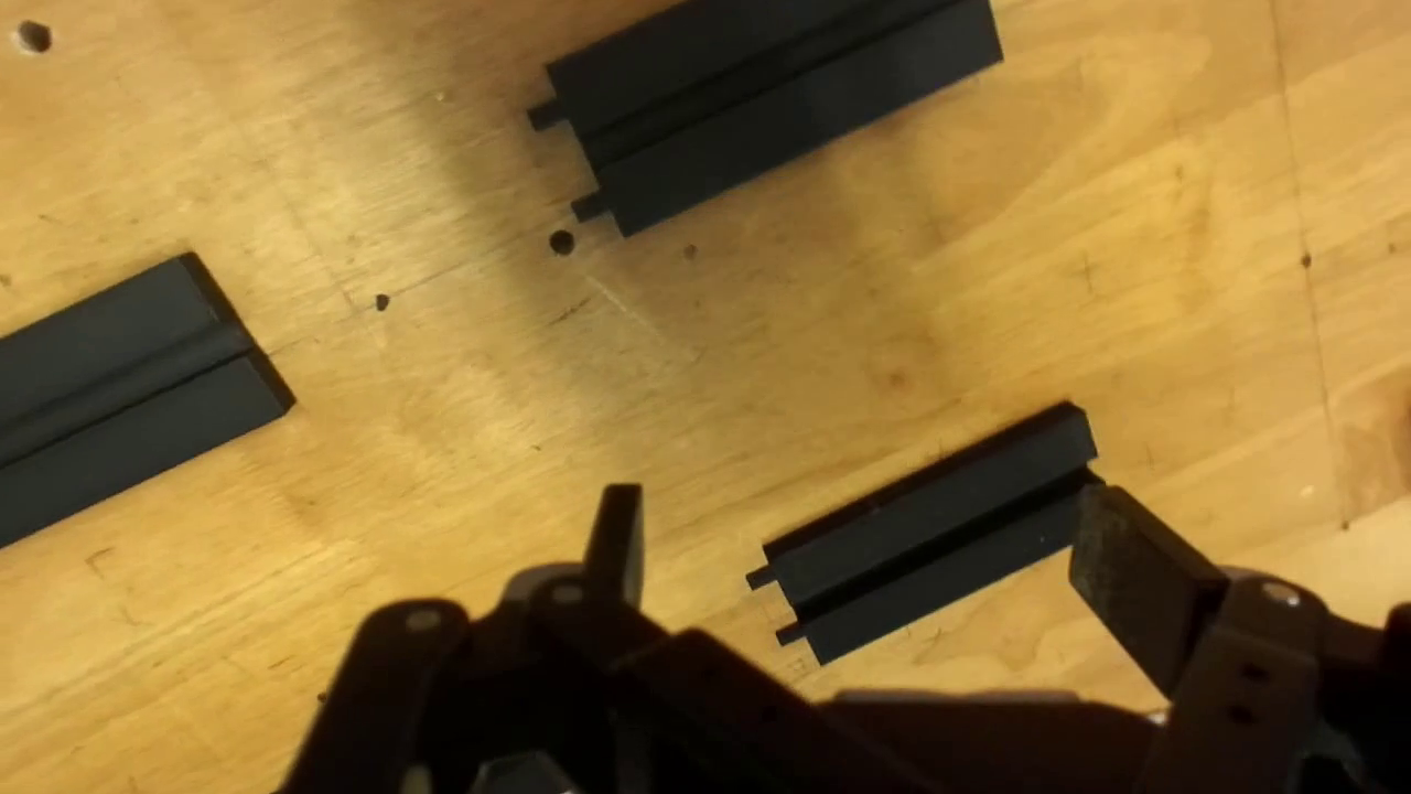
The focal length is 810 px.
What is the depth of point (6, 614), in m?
0.319
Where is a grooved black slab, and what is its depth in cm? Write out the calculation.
Pixel: (144, 378)
Edge pixels: (69, 306), (149, 477)
Apparent size = √((149 − 69)² + (477 − 306)²) = 189 px
Actual size ≈ 6.5 cm
Depth = focal length × actual size ÷ apparent size = 810 × 6.5 ÷ 189 = 27.9 cm
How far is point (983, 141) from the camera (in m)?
0.318
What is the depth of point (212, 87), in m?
0.270
